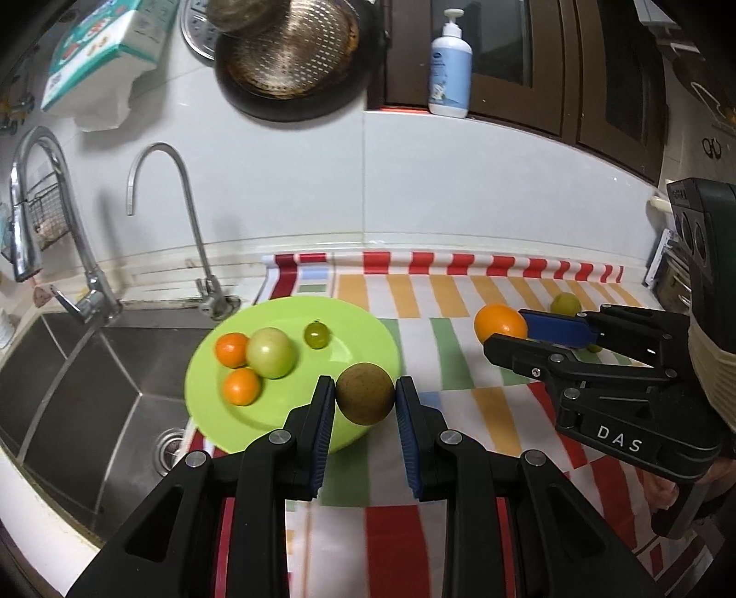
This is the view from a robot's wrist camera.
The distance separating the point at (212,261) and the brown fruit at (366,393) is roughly 420 millimetres.
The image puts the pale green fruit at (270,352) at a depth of 248 millimetres.
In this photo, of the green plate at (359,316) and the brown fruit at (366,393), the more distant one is the green plate.
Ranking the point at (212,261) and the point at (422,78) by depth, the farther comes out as the point at (212,261).
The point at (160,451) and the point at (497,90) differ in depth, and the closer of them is the point at (497,90).
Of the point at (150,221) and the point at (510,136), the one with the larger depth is the point at (150,221).
